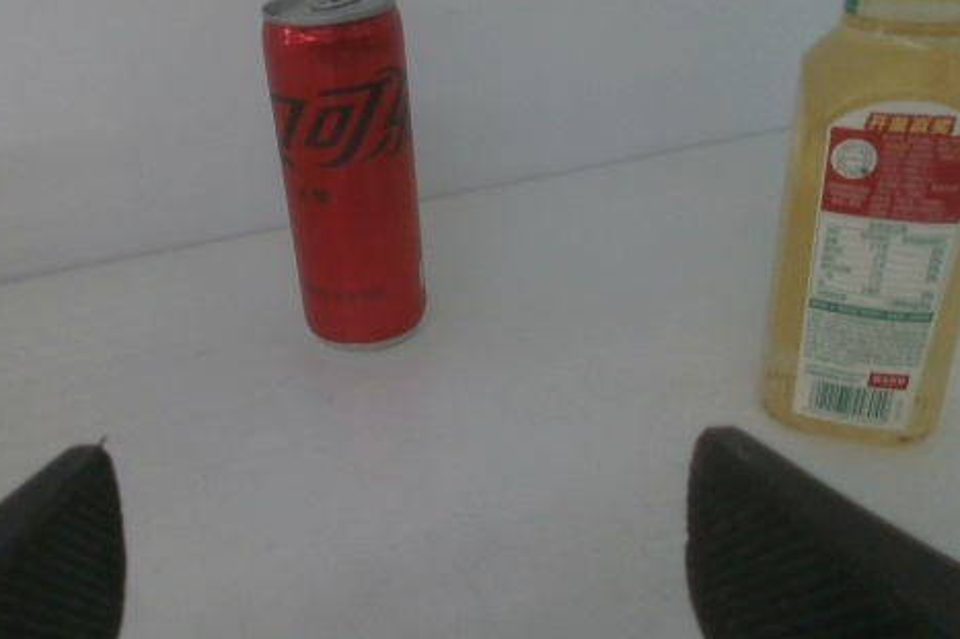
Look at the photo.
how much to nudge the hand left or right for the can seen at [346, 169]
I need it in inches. Looks like 0.5 inches left.
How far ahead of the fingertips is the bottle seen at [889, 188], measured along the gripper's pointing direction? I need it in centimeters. I'd say 17.4 centimeters.
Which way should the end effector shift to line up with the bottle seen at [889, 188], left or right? I'd say right.
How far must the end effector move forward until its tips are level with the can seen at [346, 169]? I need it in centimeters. 25.2 centimeters more.
